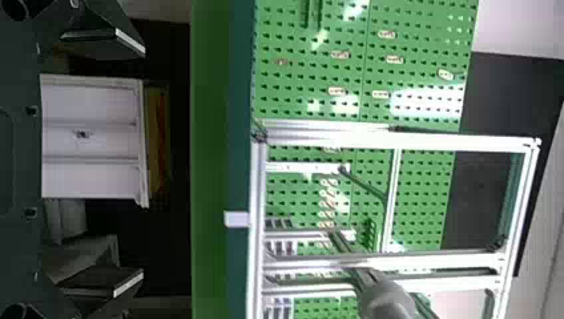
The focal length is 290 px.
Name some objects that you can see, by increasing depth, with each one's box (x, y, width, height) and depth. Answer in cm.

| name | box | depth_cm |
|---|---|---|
| aluminum profile frame | [246, 121, 294, 198] | 38.6 |
| white drawer cabinet | [41, 74, 108, 133] | 78.8 |
| green pegboard | [253, 0, 226, 319] | 124.2 |

